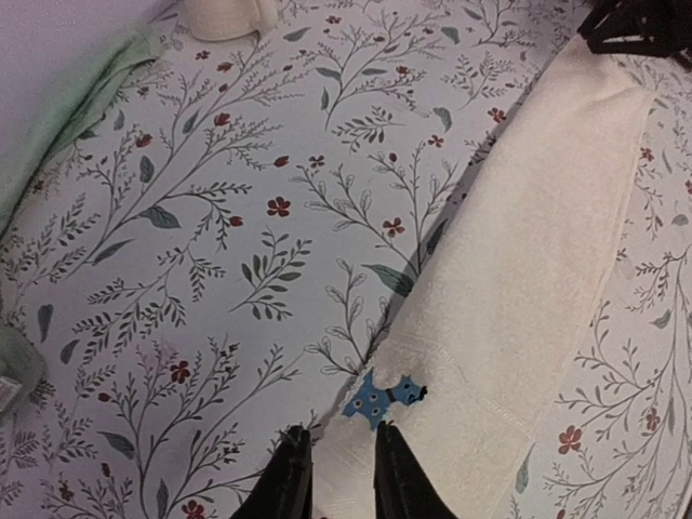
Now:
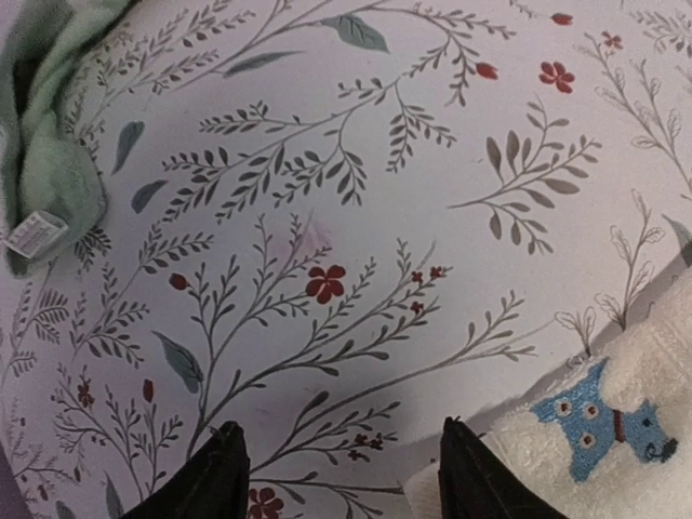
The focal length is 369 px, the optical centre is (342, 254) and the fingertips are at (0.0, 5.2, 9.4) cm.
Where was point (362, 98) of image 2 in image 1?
[172, 262]
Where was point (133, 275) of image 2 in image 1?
[75, 402]
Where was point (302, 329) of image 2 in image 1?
[176, 400]
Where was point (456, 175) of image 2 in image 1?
[229, 292]
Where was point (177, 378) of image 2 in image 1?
[120, 454]
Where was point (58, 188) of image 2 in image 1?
[6, 360]
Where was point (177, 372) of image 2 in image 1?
[119, 450]
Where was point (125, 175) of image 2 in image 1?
[51, 342]
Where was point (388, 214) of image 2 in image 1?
[200, 325]
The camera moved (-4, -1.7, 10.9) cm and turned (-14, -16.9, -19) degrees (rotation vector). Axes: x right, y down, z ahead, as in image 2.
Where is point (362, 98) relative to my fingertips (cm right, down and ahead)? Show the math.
In image 1: (172, 262)
Lens distortion: too large to triangulate
Depth ≈ 14.0 cm
Right of the camera ≈ 0.8 cm
Down from the camera ≈ -6.3 cm
From the fingertips = (right, down, depth) − fingertips = (0.8, -6.3, 14.0) − (0.0, 5.2, 9.4) = (0.8, -11.5, 4.6) cm
Between the fingers? no
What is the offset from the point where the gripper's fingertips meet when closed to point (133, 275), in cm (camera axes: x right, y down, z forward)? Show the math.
In image 1: (75, 402)
Lens distortion: too large to triangulate
Depth ≈ 15.0 cm
Right of the camera ≈ -9.5 cm
Down from the camera ≈ 1.0 cm
From the fingertips = (right, down, depth) − fingertips = (-9.5, 1.0, 15.0) − (0.0, 5.2, 9.4) = (-9.5, -4.2, 5.6) cm
Between the fingers? no
